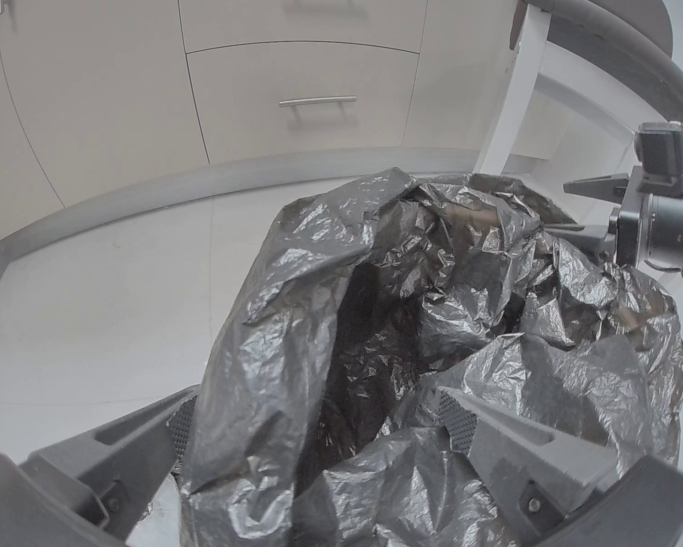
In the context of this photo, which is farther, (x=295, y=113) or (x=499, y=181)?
(x=295, y=113)

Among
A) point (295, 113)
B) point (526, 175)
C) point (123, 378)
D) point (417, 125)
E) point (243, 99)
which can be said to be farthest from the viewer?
point (526, 175)

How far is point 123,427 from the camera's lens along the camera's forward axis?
4.2 centimetres

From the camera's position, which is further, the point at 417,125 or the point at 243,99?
the point at 417,125

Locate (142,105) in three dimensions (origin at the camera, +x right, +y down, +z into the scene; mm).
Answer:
(-344, -302, 274)

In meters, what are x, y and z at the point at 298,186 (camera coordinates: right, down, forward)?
(-0.110, -0.227, 0.586)

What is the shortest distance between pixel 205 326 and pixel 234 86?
1.373 ft

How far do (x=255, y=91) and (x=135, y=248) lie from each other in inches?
16.08

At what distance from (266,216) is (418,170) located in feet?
1.624

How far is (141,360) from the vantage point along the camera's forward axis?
26.5 cm

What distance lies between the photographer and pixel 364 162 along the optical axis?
0.608 meters

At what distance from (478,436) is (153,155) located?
1.902 feet

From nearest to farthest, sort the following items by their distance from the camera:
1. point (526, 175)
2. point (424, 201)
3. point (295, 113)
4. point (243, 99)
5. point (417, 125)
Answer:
point (424, 201)
point (243, 99)
point (295, 113)
point (417, 125)
point (526, 175)

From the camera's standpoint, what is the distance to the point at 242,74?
0.315 metres

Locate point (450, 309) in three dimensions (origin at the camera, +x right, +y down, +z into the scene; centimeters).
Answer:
(5.7, 1.9, 11.9)

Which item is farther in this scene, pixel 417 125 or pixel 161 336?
pixel 417 125

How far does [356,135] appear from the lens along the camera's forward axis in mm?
490

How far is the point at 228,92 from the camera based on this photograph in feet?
1.083

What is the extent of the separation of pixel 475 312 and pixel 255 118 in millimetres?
479

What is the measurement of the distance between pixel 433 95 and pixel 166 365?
0.751 metres

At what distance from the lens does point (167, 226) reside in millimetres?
450

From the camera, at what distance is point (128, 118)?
276 millimetres

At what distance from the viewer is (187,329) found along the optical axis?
0.310 meters
